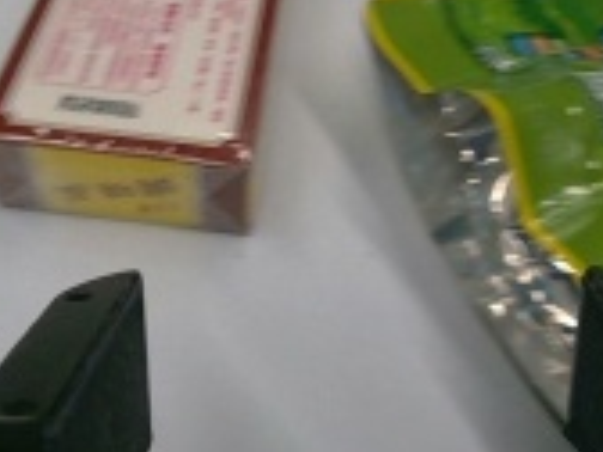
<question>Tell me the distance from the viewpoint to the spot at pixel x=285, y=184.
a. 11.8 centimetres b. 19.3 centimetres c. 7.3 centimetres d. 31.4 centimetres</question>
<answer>b</answer>
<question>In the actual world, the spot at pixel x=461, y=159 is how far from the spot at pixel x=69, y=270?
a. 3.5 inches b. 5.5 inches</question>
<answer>a</answer>
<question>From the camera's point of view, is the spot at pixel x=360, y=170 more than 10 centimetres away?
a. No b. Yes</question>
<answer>b</answer>
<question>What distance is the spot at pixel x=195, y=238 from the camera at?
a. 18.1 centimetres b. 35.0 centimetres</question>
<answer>a</answer>
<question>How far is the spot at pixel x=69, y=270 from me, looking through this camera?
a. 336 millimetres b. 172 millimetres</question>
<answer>b</answer>
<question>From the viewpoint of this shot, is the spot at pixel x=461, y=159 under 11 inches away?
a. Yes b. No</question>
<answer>a</answer>
